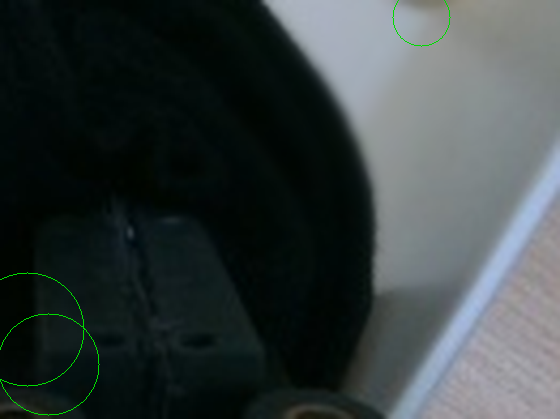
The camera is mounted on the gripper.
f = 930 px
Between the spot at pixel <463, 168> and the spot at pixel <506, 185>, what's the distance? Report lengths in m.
Just about 0.014m.
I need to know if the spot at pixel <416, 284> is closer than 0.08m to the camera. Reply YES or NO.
NO
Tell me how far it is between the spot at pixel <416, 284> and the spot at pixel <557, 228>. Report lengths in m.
About 0.081m, straight-line.
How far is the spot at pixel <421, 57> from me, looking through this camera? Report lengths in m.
About 0.176m from the camera.
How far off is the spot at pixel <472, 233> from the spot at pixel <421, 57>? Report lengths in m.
Close to 0.074m.
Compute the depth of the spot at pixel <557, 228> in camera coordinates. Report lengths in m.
Depth: 0.187m.
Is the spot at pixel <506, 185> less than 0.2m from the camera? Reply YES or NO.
YES
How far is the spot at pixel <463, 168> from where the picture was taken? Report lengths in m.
0.122m, roughly.
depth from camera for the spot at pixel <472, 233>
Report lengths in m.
I'd estimate 0.108m.
